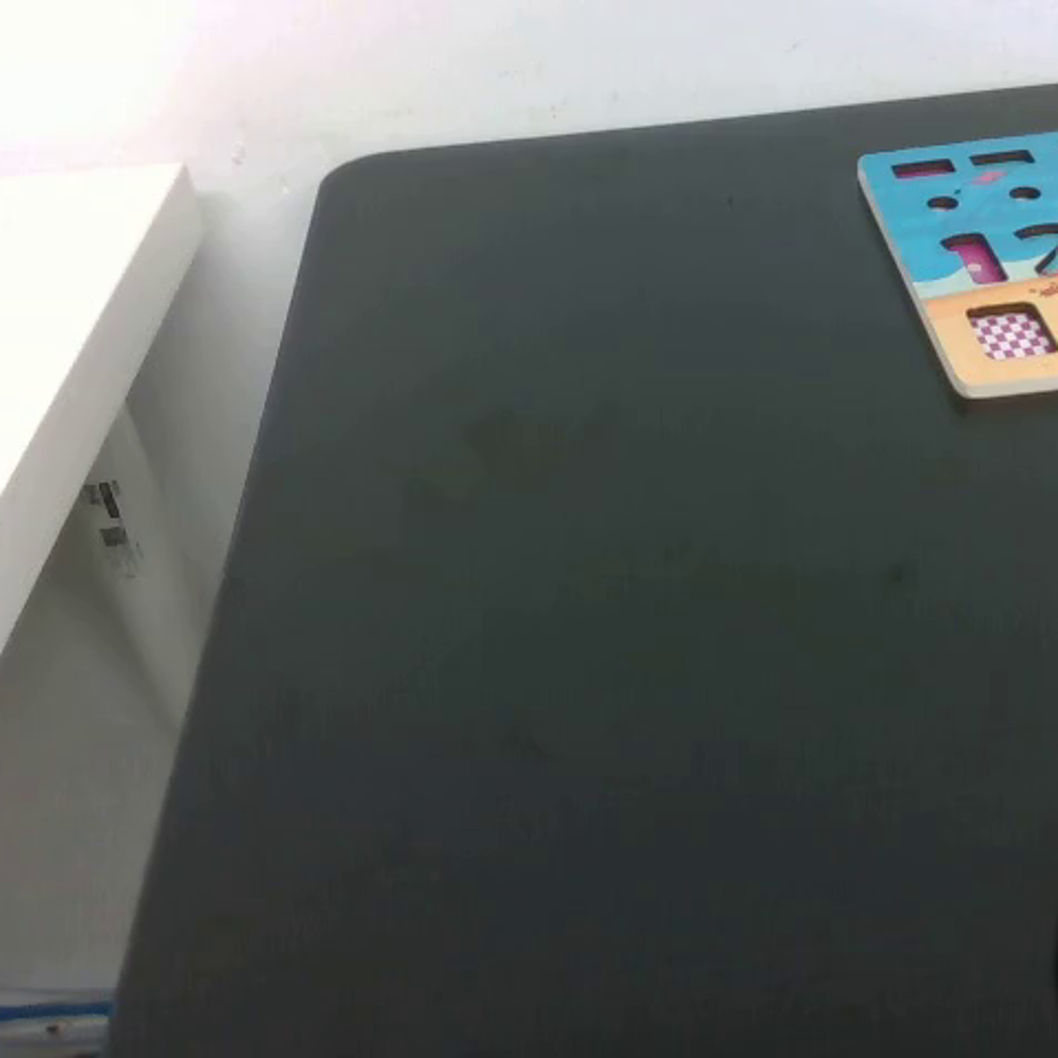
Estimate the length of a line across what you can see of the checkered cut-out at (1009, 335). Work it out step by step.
True size ≈ 2.5 cm
Opposite edges: (980, 341), (1045, 329)
Size in the image = √((1045 − 980)² + (341 − 329)²) = 66 px
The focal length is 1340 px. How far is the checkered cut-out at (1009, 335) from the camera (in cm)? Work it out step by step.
Depth = focal length × true size / size in the image = 1340 × 2.5 / 66 = 50.8 cm
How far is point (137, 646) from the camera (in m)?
0.75
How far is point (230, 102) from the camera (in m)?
0.65
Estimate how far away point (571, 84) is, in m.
0.66
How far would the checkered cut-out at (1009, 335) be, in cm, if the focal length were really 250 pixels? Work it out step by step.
Depth = focal length × true size / size in the image = 250 × 2.5 / 66 = 9.5 cm
